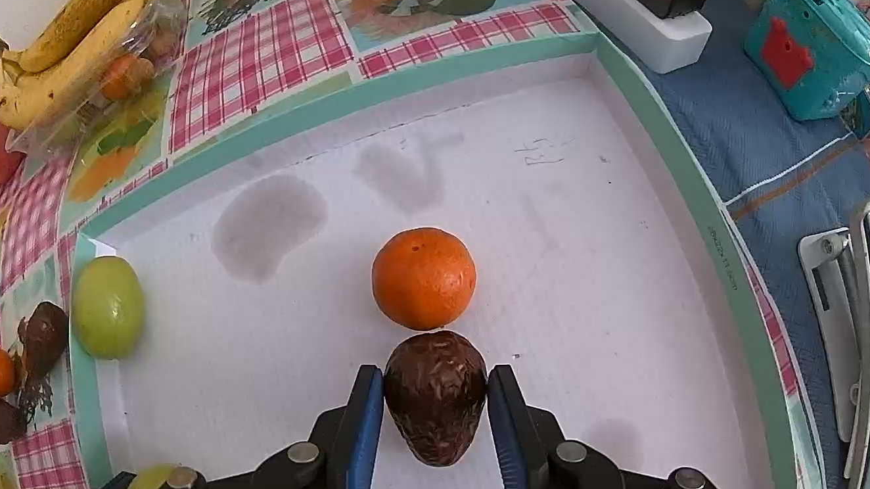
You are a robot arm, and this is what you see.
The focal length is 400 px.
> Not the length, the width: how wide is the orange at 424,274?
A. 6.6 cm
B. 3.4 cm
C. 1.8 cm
B
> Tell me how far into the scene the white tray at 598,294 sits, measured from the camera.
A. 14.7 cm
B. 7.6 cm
A
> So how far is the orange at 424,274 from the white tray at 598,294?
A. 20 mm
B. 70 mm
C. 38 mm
B
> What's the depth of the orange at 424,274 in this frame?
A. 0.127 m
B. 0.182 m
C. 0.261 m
A
